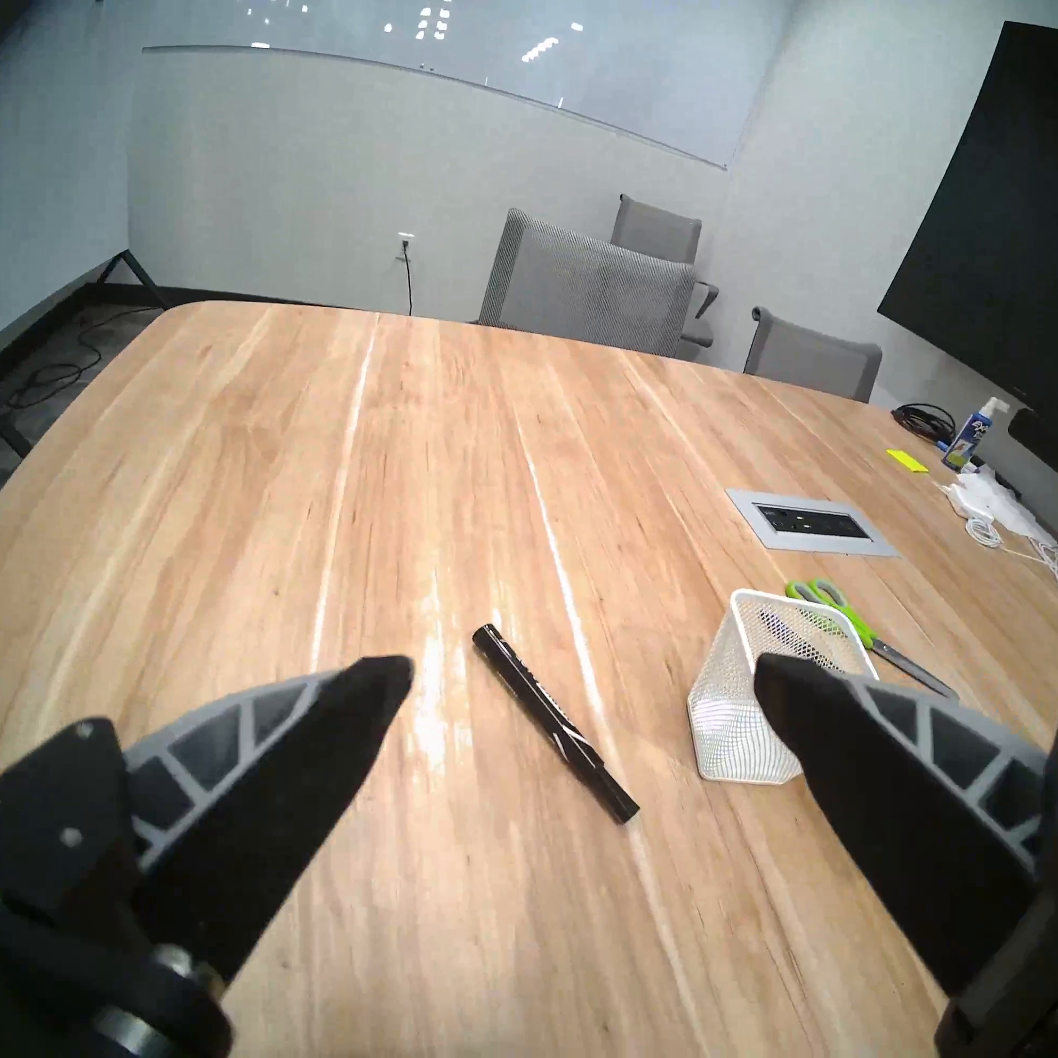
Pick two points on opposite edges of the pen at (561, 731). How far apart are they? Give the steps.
Actual size ≈ 16.3 cm
Edge pixels: (478, 628), (630, 818)
Size in the image = sqrt((630 - 478)^2 + (818 - 628)^2) = 243 px
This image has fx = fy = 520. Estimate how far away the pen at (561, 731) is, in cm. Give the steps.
Distance from the camera = focal length * actual size / size in the image = 520 * 16.3 / 243 = 34.9 cm
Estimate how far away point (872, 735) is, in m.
0.074
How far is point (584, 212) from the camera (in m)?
2.377
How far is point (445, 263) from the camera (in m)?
2.382
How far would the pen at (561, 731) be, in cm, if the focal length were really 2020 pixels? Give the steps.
Distance from the camera = focal length * actual size / size in the image = 2020 * 16.3 / 243 = 135.5 cm
